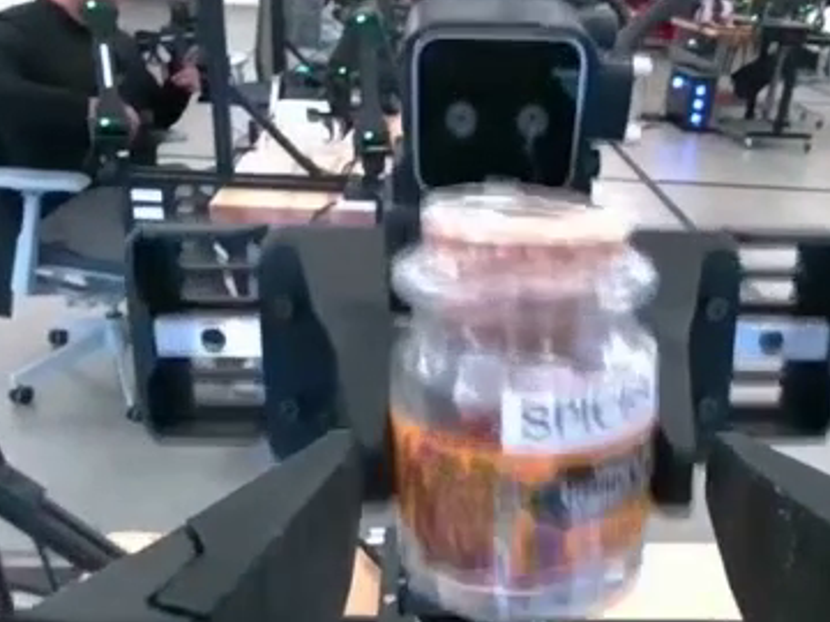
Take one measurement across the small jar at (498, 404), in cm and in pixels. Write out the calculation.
Physical size ≈ 3.9 cm
Opposite edges: (390, 404), (655, 404)
Apparent size = 655 - 390 = 265 px
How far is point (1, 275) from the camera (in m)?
2.04
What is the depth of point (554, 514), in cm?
10.2
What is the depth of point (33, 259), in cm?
196.3
